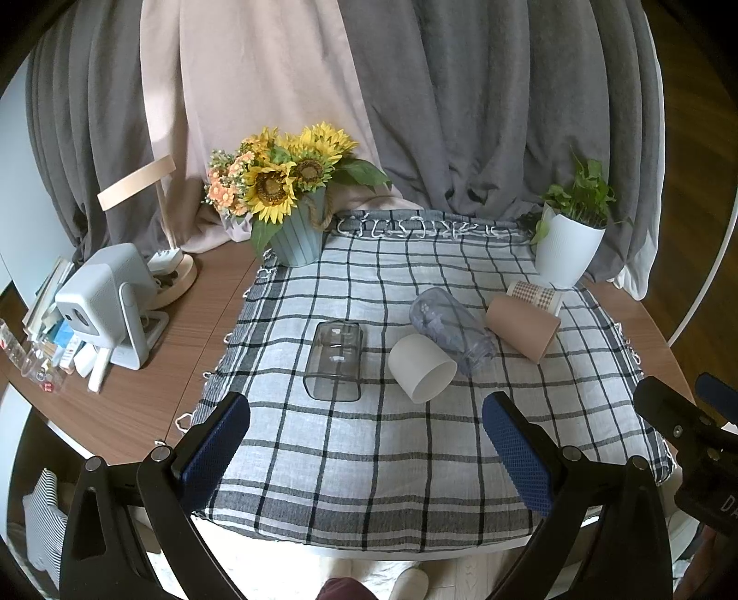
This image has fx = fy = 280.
Operator: How about the white cup at [421, 367], does it exceed 4 centimeters across? Format: JSON
Robot: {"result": true}
Operator: Which one is closer to the lens, the white plant pot at [565, 253] or the white cup at [421, 367], in this image? Format: JSON
Robot: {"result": "white cup"}
Operator: How far back from the lens is the tan paper cup at [521, 323], in cm? Format: JSON
Robot: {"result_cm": 35.6}
Operator: How far does the camera sit from the checked cloth at [383, 471], in cm? Format: JSON
Robot: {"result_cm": 27.8}
